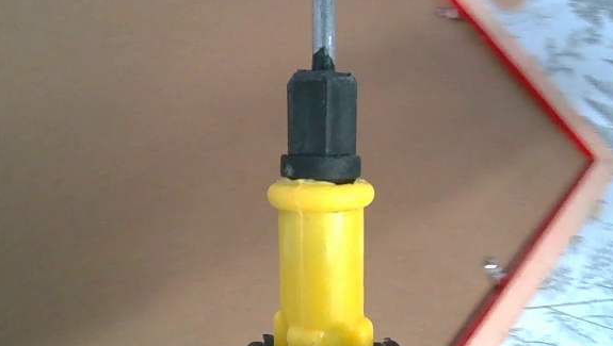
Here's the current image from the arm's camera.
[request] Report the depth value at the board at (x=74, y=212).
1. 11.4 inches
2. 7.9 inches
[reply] 2
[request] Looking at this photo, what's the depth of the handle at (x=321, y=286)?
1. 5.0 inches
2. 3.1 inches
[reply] 2
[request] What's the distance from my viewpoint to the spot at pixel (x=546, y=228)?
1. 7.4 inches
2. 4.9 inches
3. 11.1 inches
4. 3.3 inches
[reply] 3
